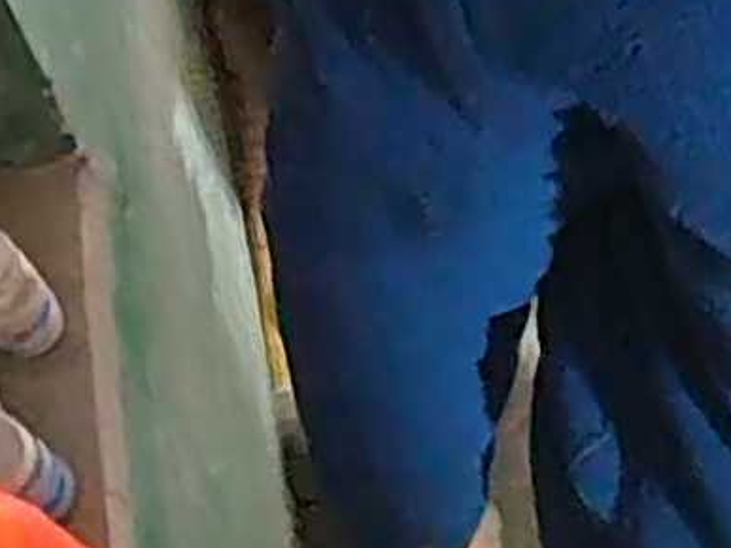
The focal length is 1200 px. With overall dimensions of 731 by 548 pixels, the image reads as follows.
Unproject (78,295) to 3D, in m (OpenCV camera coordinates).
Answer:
(-0.145, 0.011, 0.624)

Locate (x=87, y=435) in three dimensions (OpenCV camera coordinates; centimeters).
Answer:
(-13.3, 7.8, 58.8)

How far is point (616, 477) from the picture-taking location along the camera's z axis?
17.25 inches

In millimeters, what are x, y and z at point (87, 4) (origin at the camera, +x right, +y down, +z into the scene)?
(-325, -317, 1442)

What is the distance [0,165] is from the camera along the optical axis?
2.061 ft

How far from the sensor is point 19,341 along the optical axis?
1.912 feet

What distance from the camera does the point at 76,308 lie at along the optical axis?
617 mm

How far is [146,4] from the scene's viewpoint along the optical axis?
59.19 inches

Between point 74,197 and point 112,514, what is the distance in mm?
169

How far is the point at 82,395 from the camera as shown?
1.973 feet

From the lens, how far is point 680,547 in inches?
16.73

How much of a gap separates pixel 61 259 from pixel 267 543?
502 mm

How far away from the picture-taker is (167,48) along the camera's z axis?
5.019ft

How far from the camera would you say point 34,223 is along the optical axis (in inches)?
24.79
